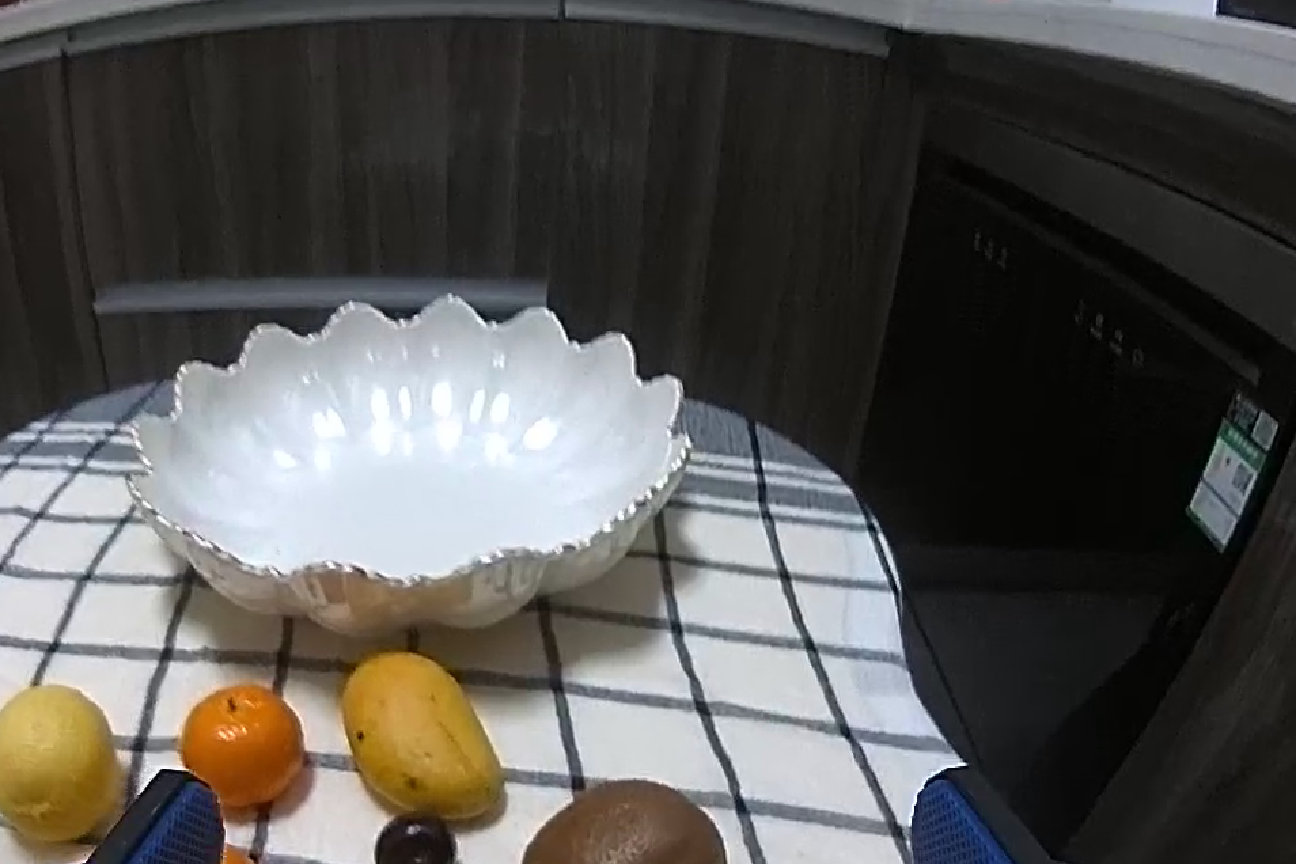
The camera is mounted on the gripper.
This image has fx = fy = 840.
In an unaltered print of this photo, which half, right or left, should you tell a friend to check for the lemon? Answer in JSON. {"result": "left"}
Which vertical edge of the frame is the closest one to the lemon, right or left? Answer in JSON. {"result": "left"}
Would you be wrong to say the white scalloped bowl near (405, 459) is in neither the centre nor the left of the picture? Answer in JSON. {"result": "yes"}
